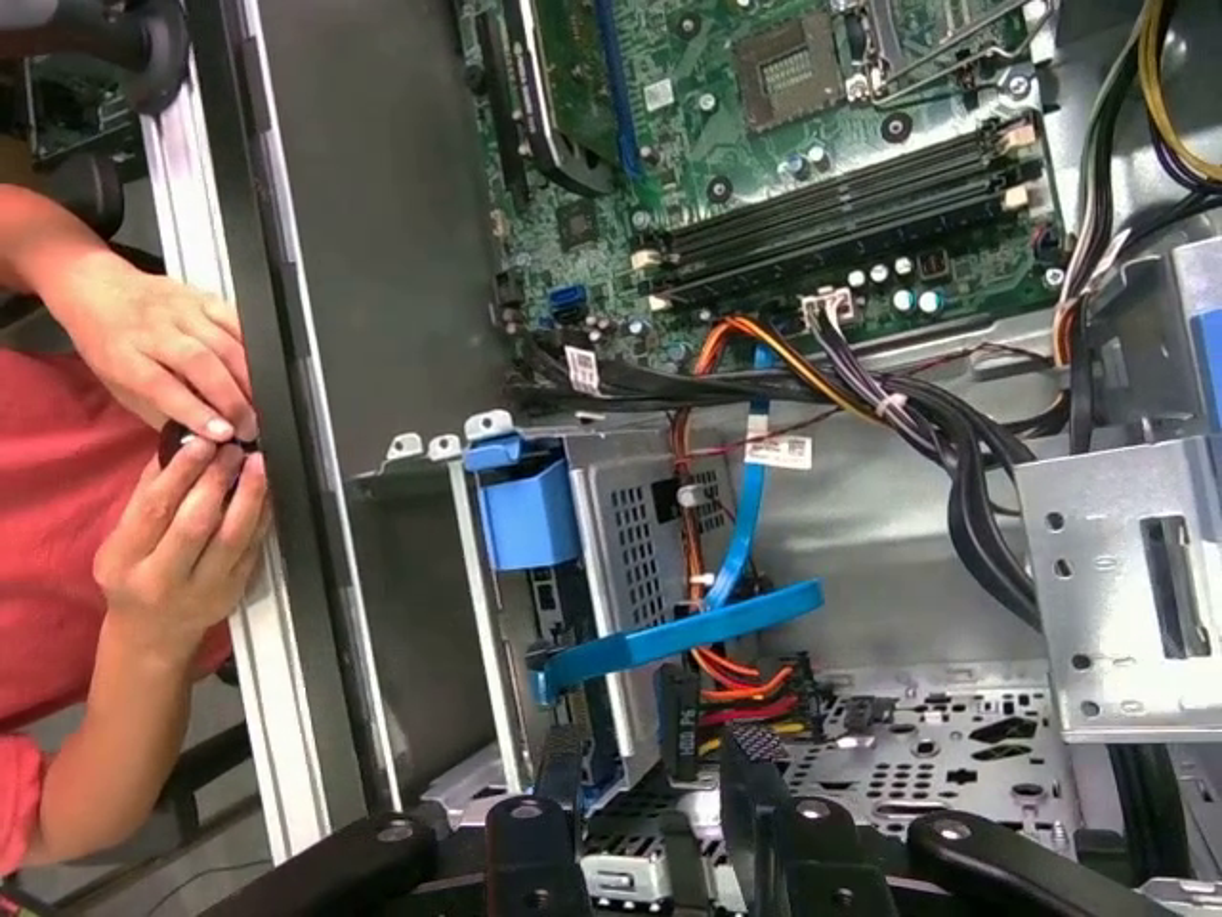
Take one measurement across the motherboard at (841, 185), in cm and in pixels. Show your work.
Actual span ≈ 25.4 cm
Edges: (489, 185), (1049, 185)
Span in pixels = 1049 - 489 = 560 px
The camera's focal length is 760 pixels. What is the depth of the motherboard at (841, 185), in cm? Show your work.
Distance from the camera = focal length · actual span / span in pixels = 760 · 25.4 / 560 = 34.5 cm
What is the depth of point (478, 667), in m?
0.322
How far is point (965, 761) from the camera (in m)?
0.252
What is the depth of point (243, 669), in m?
0.538
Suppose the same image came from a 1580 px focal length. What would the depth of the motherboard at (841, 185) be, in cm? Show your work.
Distance from the camera = focal length · actual span / span in pixels = 1580 · 25.4 / 560 = 71.7 cm
